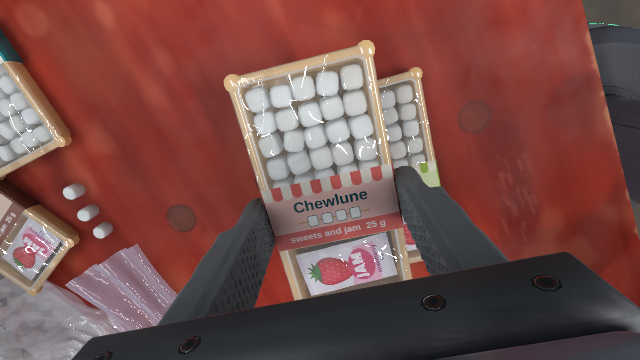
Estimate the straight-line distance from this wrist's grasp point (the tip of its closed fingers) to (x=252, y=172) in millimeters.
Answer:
87

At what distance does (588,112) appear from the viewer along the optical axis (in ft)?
0.736

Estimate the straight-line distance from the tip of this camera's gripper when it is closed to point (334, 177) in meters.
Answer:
0.022

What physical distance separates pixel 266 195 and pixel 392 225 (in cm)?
6.7

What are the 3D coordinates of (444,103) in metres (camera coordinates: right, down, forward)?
(0.084, -0.052, 0.226)

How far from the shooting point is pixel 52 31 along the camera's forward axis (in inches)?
8.75

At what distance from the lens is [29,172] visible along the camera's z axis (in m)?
0.256

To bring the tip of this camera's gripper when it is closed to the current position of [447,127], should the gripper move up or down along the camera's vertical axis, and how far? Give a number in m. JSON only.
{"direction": "up", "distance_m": 0.049}

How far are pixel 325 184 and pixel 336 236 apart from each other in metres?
0.030

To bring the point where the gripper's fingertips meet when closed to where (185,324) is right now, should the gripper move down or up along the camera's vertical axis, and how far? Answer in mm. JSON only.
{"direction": "down", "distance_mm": 21}

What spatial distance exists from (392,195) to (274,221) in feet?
0.206

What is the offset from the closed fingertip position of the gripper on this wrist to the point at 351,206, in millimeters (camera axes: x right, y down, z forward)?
(9, 1, -13)

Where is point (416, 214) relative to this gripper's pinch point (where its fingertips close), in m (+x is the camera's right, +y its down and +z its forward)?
(0.029, 0.001, -0.059)

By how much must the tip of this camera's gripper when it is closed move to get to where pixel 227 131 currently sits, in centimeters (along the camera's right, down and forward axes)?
(-7.3, -4.7, 5.4)

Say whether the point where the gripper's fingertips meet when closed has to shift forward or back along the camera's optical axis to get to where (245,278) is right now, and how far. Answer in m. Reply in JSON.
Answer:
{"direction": "back", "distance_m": 0.055}

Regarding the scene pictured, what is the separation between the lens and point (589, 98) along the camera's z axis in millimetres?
221

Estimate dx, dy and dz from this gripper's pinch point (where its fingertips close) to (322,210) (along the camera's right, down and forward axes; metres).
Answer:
(-0.006, 0.003, -0.012)

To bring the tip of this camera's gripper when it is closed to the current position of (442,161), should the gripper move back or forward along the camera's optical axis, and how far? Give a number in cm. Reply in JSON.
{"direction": "forward", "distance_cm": 5.4}

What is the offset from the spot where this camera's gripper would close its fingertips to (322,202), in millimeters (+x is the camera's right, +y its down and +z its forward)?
(-6, -1, -13)

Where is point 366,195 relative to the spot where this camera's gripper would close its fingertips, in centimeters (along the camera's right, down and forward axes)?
(1.7, -0.5, -1.5)
